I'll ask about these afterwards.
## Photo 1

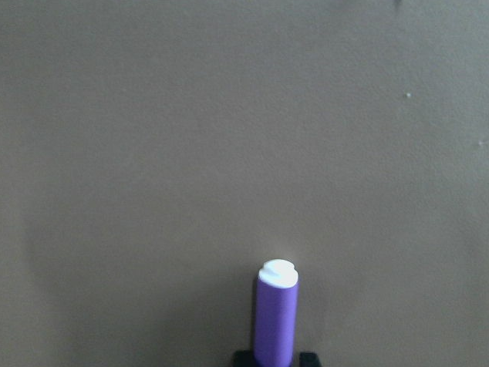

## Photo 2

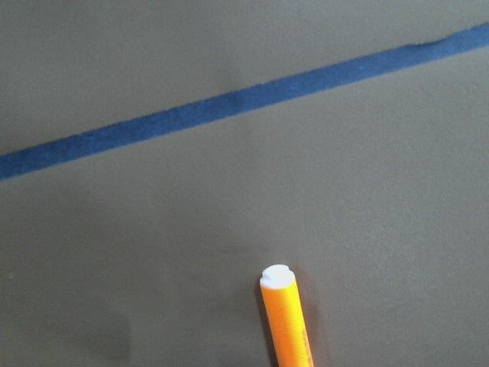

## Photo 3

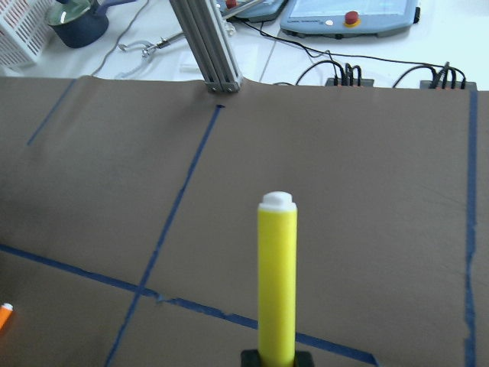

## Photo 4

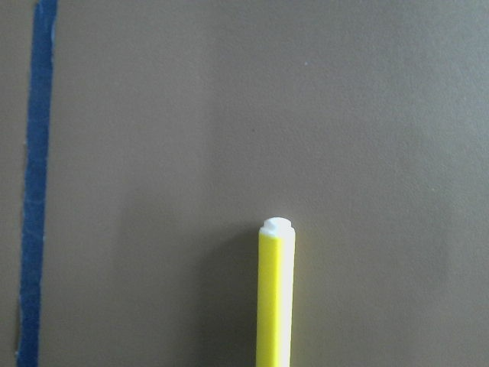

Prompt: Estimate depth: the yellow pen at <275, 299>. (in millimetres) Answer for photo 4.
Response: 154 millimeters.

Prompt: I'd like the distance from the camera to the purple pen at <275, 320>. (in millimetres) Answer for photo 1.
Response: 137 millimeters.

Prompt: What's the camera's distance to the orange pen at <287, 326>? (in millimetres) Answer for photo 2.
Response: 159 millimeters.

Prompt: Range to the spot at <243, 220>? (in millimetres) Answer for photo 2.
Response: 163 millimeters.

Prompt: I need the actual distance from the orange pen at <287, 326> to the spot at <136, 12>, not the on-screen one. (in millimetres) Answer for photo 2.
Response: 152 millimeters.

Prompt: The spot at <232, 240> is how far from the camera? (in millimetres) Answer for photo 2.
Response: 163 millimeters.

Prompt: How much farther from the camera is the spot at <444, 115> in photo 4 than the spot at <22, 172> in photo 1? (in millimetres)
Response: 26 millimeters.

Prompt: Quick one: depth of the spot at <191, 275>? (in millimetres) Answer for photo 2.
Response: 163 millimeters.

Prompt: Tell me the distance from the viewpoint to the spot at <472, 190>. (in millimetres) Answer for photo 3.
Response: 447 millimeters.

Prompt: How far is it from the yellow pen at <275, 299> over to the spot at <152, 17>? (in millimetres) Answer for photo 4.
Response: 135 millimeters.

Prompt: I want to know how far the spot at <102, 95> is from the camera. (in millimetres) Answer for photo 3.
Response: 761 millimeters.

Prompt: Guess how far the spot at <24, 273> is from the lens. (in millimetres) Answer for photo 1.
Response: 144 millimeters.

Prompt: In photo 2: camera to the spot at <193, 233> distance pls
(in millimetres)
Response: 161 millimeters.

